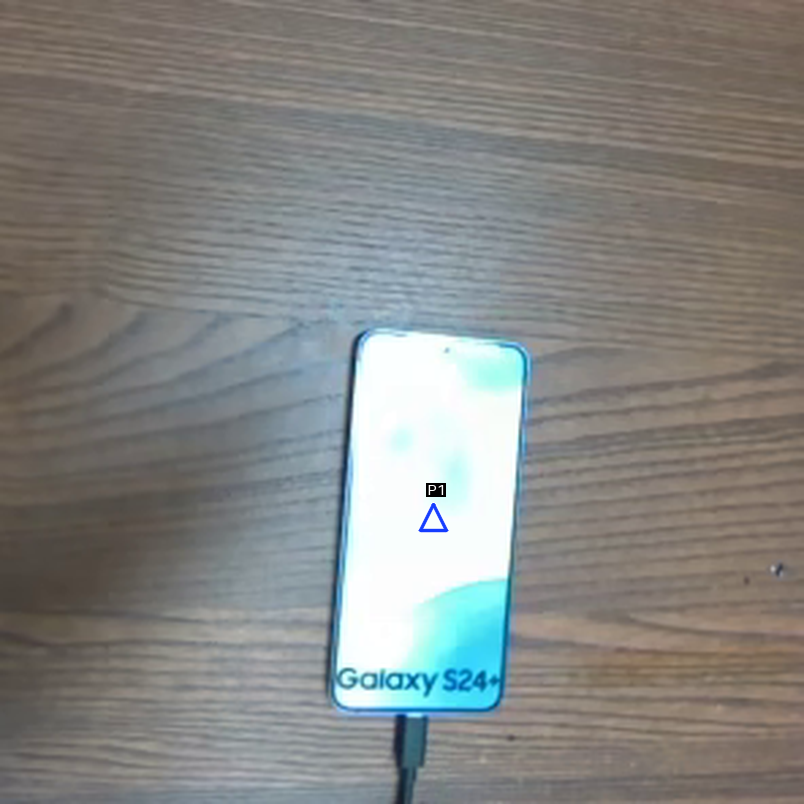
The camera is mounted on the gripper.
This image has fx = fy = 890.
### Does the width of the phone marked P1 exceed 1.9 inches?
yes

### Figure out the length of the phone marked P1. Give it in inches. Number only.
6.2

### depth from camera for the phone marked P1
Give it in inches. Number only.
14.6

